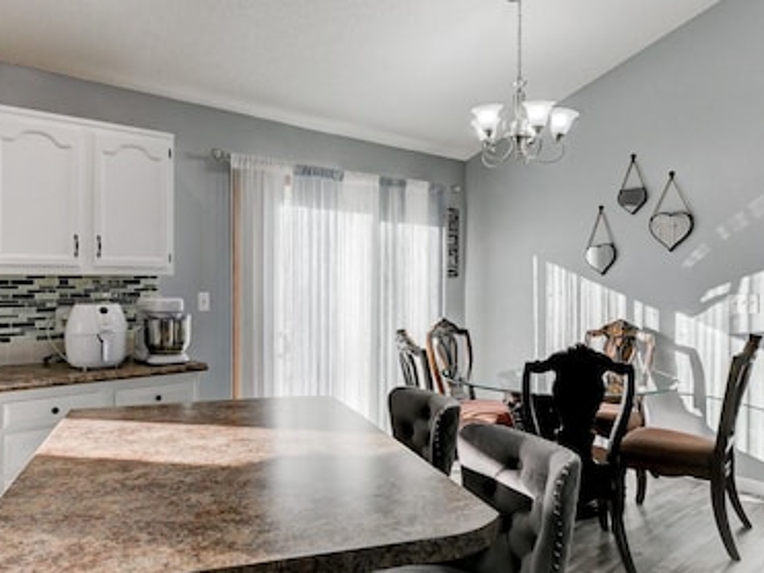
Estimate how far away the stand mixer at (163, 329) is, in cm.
317.2
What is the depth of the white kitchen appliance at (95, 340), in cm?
295.9
